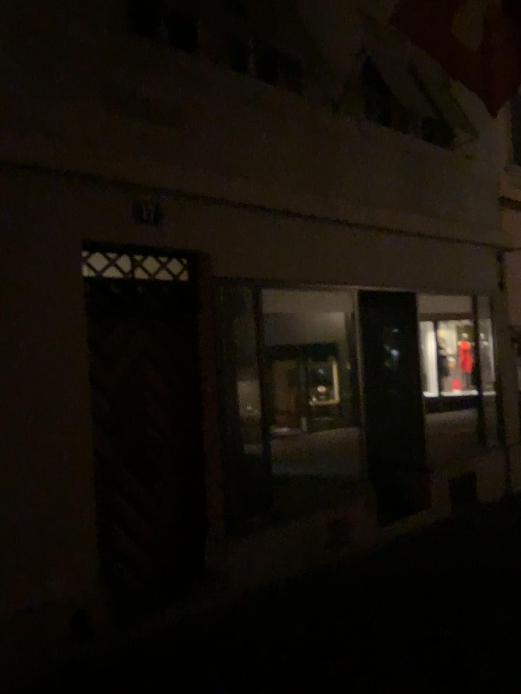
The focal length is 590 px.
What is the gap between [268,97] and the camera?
4.74 meters

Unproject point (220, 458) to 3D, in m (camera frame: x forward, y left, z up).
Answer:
(4.23, 0.29, -0.86)

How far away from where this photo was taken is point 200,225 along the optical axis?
4180 millimetres

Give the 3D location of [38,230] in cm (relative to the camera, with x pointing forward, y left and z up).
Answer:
(334, 126, 62)

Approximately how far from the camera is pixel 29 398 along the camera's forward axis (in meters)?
3.26

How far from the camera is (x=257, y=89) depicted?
4645 mm

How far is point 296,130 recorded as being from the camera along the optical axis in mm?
4973

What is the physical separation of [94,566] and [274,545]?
1.49 m

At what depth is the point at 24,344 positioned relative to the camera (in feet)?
10.7

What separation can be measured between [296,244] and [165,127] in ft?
4.71

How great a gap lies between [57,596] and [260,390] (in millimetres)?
1978

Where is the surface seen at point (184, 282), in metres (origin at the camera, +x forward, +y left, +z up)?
(4.34, 0.56, 0.43)

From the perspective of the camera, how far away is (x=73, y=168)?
3432 millimetres

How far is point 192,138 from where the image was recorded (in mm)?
4121

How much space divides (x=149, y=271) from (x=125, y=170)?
78cm

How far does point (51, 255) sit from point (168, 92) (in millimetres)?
1479

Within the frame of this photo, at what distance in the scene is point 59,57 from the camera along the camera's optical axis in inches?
136

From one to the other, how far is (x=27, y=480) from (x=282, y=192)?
113 inches
